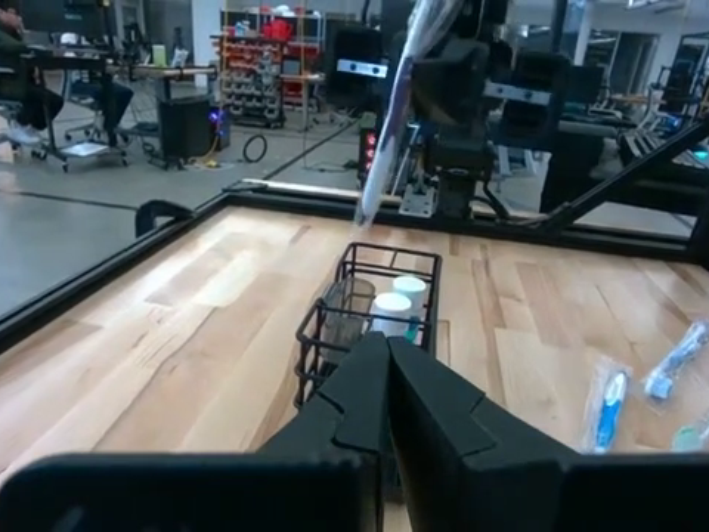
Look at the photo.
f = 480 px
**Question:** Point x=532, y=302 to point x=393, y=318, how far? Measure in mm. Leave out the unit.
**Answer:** 302

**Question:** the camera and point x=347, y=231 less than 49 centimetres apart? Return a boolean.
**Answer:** False

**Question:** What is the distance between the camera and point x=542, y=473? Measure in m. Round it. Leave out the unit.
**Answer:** 0.04

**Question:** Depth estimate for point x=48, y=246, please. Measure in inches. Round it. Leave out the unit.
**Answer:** 91

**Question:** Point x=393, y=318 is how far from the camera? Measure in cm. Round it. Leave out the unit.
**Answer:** 29

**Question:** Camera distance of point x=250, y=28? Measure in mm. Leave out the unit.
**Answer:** 3908

